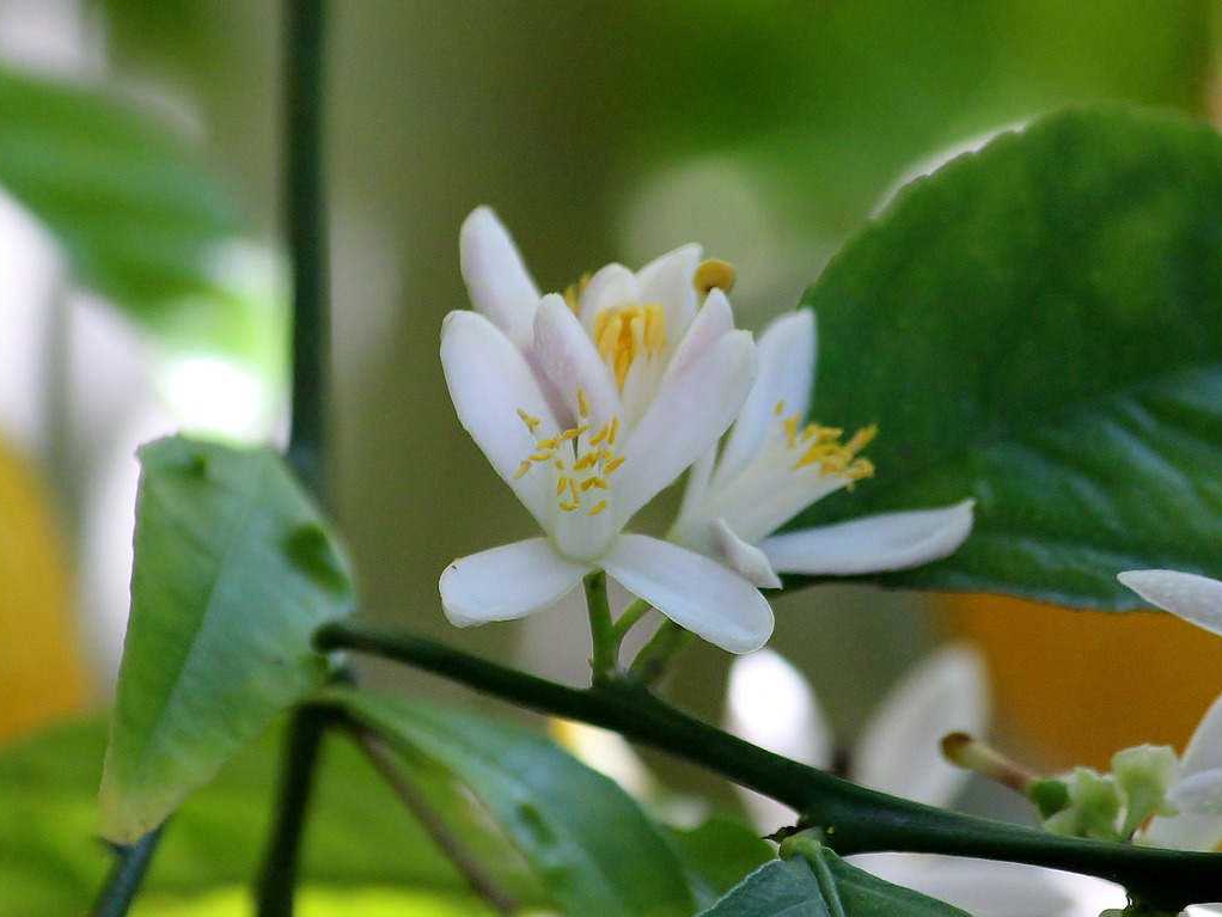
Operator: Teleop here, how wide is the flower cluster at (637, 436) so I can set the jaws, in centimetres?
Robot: Best guess: 5.0 cm.
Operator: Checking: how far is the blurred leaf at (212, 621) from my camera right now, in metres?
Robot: Roughly 0.190 m from the viewpoint.
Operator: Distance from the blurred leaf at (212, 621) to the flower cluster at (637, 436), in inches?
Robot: Estimated: 1.7 in.
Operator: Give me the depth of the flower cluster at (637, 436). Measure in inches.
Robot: 7.6 in from the camera.
